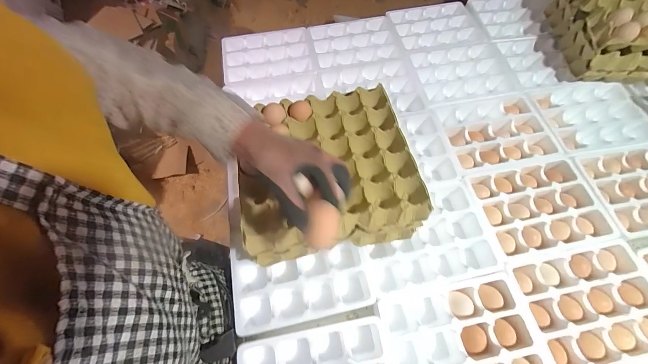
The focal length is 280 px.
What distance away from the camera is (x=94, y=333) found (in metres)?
0.180

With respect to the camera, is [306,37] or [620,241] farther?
[306,37]

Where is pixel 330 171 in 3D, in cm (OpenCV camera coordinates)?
(0.7, -1.3, 32.5)

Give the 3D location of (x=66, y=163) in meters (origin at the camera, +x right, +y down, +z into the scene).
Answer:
(-0.193, -0.014, 0.210)

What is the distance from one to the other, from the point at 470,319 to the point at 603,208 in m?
0.366

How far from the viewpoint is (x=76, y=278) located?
0.179m

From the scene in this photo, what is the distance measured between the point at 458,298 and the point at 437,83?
0.500m

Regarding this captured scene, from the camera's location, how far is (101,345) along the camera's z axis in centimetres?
18.4

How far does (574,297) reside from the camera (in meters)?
0.507

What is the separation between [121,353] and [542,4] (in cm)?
121.5

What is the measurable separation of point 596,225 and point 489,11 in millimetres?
644

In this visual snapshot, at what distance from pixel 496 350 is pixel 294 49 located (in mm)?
789

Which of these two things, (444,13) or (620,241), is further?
(444,13)

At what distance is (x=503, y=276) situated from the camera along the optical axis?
0.501 meters

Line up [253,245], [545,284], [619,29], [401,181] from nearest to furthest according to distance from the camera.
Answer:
[253,245] → [401,181] → [545,284] → [619,29]

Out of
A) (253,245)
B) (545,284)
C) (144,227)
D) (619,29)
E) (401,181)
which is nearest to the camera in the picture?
(144,227)

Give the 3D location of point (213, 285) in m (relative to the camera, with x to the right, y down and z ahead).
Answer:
(-0.168, 0.157, 0.424)

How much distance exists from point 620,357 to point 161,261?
0.696 m

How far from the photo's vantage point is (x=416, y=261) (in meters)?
0.571

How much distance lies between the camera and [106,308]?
0.194 metres

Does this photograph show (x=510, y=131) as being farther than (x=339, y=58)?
No

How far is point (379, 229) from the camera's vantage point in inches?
17.31

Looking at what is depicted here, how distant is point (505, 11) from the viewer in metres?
0.832
